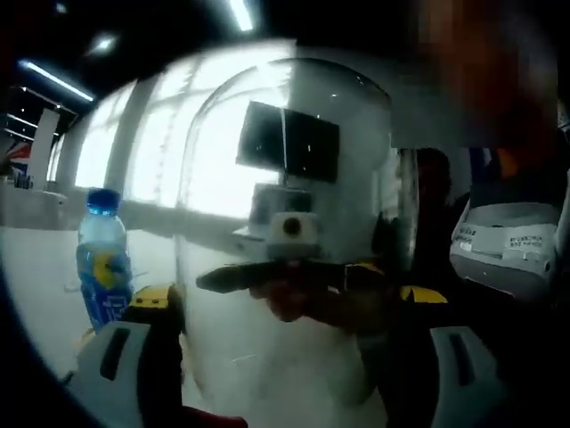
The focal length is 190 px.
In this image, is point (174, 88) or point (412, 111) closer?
point (412, 111)

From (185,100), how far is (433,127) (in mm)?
2368

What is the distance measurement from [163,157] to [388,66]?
2.395 meters

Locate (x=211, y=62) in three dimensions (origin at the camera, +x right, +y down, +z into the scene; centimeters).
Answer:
(-87.6, -162.9, 155.2)

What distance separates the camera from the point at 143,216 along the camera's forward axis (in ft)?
4.824

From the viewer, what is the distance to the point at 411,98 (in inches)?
46.14

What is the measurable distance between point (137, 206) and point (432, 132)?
2.824 meters

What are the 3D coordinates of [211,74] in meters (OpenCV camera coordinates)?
(-0.824, -1.407, 1.533)

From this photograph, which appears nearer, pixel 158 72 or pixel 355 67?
pixel 355 67

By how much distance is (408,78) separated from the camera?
1.203 m

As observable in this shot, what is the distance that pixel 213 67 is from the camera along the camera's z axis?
1.541 m

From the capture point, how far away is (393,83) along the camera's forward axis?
4.044ft

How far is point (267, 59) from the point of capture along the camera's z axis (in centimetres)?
147.2

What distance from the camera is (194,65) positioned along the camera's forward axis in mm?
1581

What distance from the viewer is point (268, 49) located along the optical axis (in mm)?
1489

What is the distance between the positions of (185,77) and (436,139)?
8.658 ft

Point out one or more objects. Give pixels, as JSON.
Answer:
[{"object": "white desk", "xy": [36, 267]}, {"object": "clear dome cover", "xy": [294, 223]}, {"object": "Mizone bottle", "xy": [103, 259]}]
